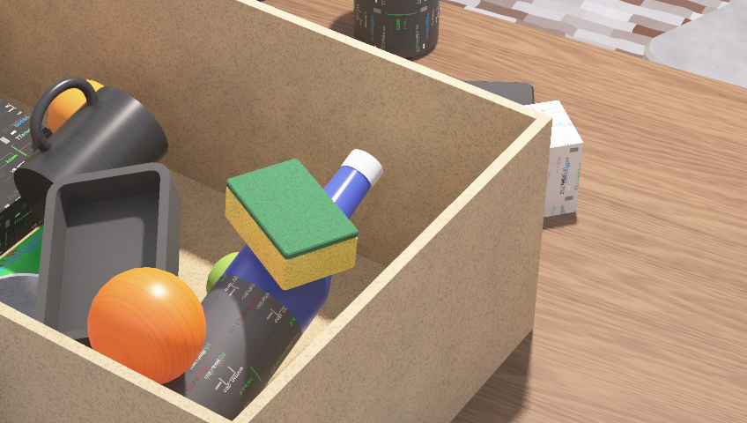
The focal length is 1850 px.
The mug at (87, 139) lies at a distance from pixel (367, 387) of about 1 foot.
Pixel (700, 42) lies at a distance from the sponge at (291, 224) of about 4 feet.
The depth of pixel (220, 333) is 4 feet.
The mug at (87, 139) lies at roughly 5 feet from the camera.
